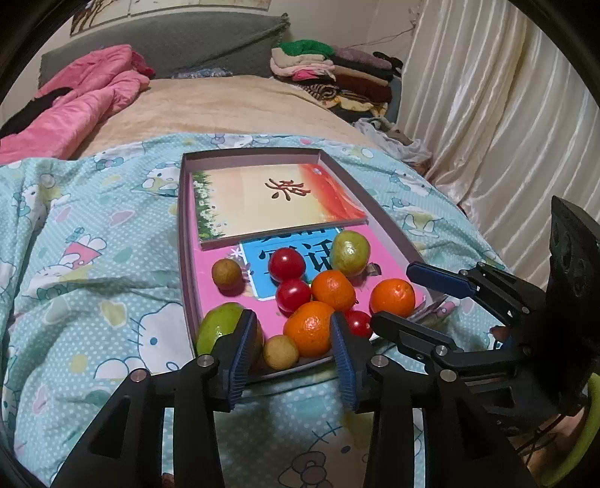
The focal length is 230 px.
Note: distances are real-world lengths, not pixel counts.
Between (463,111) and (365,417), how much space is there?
1624 mm

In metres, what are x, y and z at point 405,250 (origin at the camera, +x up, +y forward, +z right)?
(0.008, 0.240, 0.124)

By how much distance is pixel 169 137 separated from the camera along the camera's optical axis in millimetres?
331

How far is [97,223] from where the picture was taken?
0.19 metres

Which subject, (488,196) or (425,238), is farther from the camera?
(488,196)

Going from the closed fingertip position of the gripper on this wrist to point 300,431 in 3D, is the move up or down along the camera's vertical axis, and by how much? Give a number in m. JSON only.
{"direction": "down", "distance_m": 0.087}

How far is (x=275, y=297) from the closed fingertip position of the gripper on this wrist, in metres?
0.07

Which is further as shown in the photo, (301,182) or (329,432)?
(301,182)

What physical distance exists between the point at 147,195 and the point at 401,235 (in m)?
0.31

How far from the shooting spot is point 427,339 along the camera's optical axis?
108 mm

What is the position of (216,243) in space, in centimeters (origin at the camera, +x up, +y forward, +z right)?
(1.3, 21.4, -7.6)

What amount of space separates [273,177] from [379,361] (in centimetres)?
27.7

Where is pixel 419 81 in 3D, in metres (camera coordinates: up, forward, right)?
(1.318, 1.170, 0.935)

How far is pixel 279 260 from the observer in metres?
0.19

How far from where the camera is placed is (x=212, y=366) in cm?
7.3

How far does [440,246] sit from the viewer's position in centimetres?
28.0

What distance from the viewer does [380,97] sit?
53.93 inches

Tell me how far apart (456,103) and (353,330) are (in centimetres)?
165.3

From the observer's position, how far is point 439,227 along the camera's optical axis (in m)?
0.31

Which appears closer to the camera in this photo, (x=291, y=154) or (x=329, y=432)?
(x=329, y=432)

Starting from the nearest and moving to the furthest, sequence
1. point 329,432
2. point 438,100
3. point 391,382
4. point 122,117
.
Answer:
point 391,382
point 329,432
point 122,117
point 438,100

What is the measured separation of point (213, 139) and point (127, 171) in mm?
166

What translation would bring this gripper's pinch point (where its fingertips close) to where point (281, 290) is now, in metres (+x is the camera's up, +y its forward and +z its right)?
(0.009, 0.043, -0.010)

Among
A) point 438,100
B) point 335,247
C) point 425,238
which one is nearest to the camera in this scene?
point 335,247

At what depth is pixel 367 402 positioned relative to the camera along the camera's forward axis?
0.06 m

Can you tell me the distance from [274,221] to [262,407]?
17.9 cm

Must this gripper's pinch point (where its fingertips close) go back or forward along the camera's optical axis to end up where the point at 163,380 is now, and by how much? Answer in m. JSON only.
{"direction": "back", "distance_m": 0.065}
